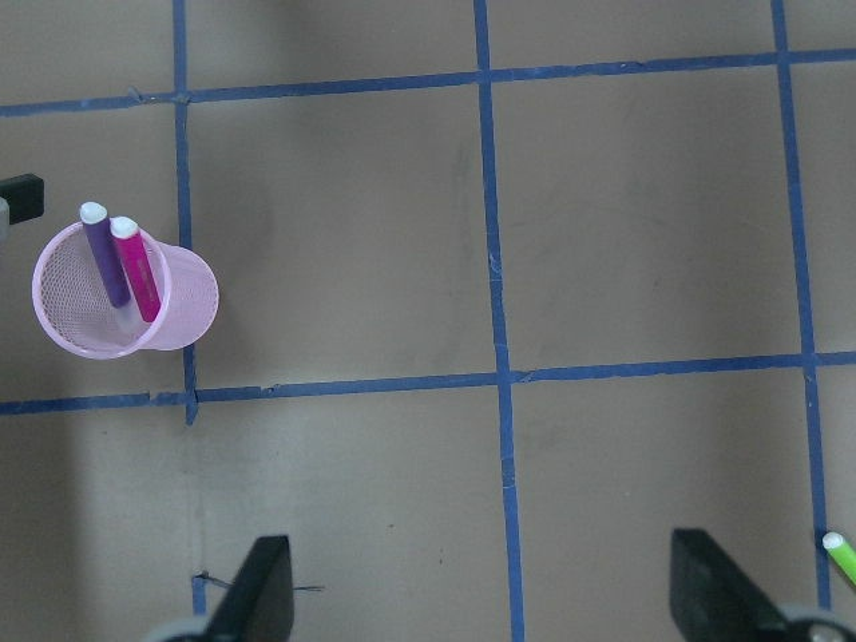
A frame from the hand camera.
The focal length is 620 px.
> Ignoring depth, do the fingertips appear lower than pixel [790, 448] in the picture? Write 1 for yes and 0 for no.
1
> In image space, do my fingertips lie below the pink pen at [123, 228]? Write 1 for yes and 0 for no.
1
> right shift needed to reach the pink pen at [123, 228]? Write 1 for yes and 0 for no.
0
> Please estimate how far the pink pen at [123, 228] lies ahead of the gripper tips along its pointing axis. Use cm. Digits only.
23.1
